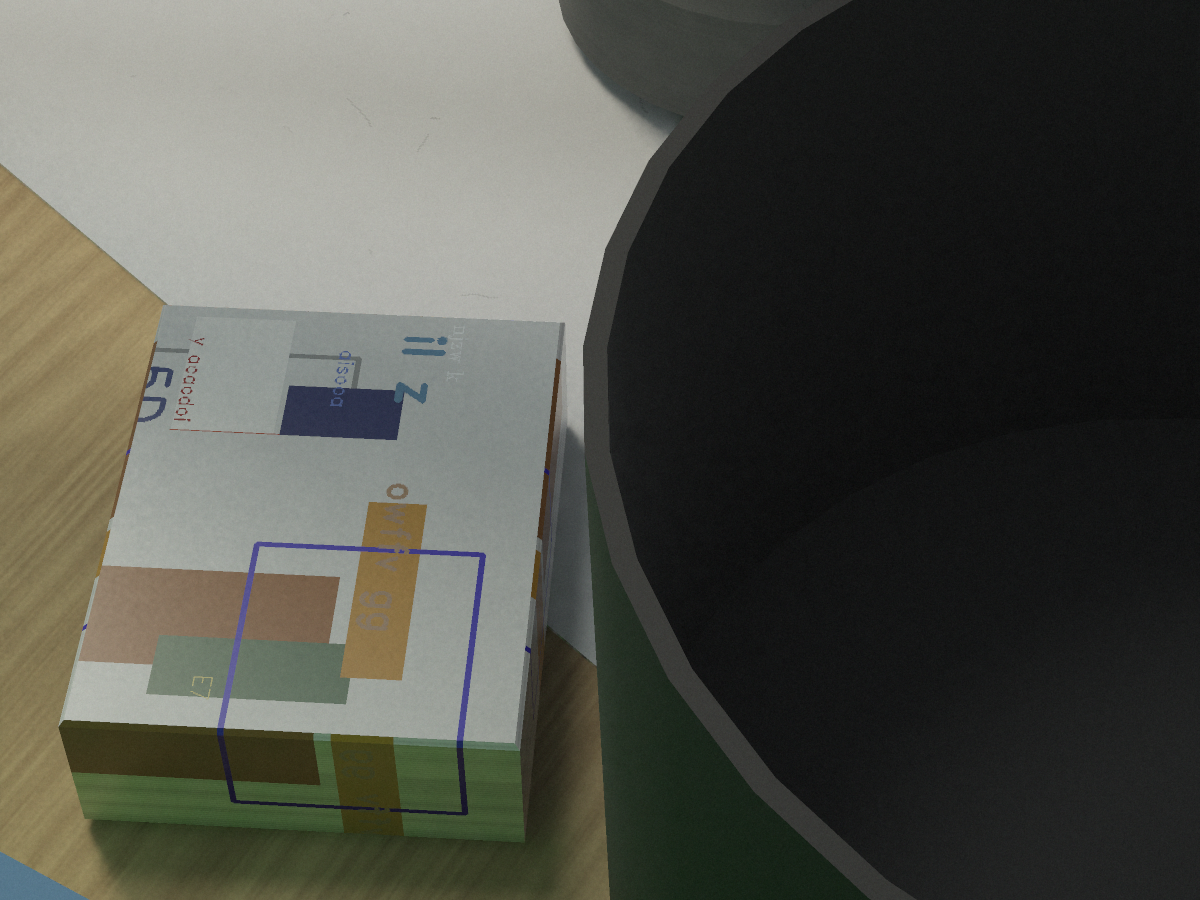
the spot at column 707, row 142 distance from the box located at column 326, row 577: 103 millimetres
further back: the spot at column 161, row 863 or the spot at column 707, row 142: The spot at column 161, row 863
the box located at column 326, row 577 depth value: 409 millimetres
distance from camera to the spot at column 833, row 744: 415 millimetres
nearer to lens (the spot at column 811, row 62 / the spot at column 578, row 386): The spot at column 811, row 62
